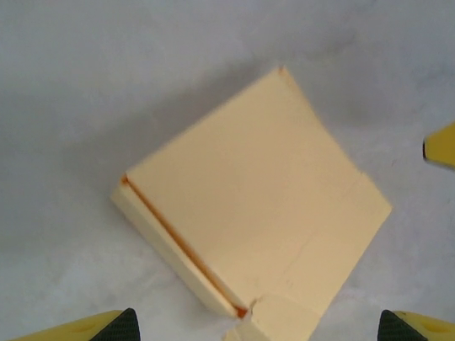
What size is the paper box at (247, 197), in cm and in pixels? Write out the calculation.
Actual size ≈ 14.1 cm
Edges: (193, 126), (329, 304)
Size in the image = √((329 - 193)² + (304 - 126)²) = 224 px
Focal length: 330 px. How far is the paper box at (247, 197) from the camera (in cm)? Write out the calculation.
Distance = focal length × actual size / size in the image = 330 × 14.1 / 224 = 20.8 cm
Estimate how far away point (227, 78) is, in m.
0.270
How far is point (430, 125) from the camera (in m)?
0.427
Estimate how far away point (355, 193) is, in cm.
25.0
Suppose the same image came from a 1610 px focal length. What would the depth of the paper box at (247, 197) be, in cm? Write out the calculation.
Distance = focal length × actual size / size in the image = 1610 × 14.1 / 224 = 101.3 cm
